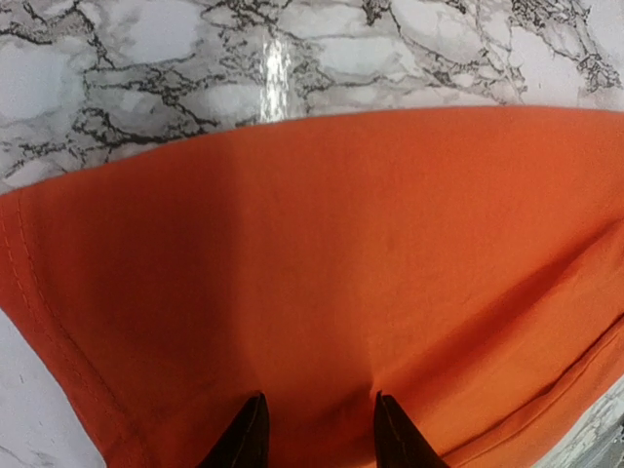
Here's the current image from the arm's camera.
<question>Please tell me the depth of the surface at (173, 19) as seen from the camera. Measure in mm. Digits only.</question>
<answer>71</answer>
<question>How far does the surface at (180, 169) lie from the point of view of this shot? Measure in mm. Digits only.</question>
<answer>79</answer>
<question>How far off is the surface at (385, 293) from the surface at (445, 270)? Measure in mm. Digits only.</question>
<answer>23</answer>
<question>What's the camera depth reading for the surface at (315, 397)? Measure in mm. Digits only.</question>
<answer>100</answer>
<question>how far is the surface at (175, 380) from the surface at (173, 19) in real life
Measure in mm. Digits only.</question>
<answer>105</answer>
